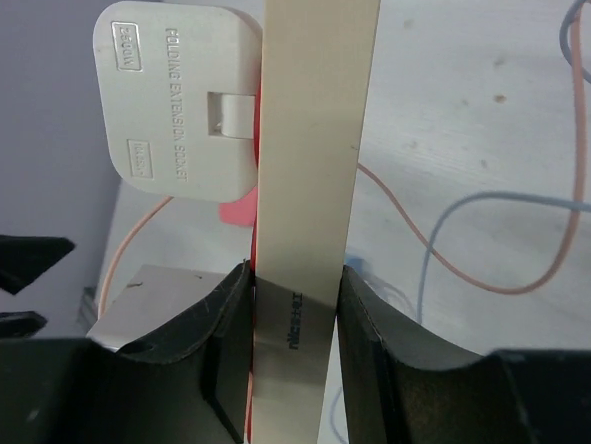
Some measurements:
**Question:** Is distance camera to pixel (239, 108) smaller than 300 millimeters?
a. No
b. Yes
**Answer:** b.

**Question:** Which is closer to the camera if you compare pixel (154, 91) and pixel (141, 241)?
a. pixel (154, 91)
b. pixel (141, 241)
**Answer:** a.

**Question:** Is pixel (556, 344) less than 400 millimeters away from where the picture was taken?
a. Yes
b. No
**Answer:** a.

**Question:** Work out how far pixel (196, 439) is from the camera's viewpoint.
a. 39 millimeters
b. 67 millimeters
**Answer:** b.

